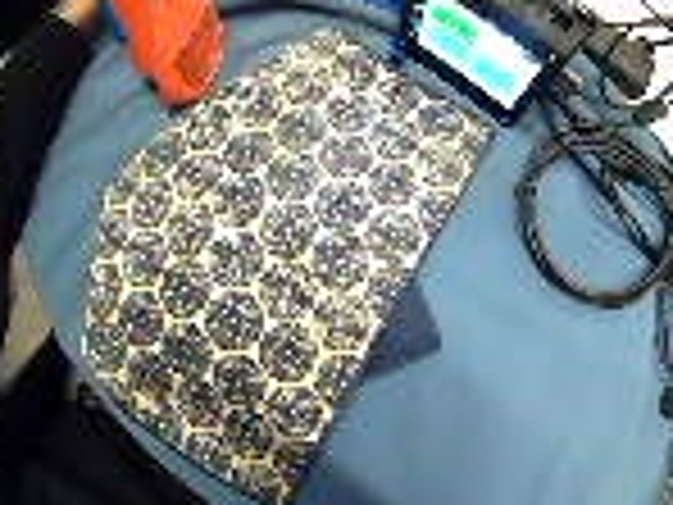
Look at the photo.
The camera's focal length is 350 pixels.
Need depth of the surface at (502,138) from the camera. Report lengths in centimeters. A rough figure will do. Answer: 27
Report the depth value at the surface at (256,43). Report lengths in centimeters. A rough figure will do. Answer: 31
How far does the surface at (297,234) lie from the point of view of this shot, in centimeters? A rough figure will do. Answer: 25
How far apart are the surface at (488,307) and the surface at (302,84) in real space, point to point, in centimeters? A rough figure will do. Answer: 23
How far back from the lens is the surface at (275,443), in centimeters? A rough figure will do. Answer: 24
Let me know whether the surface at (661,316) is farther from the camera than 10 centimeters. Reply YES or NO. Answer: YES
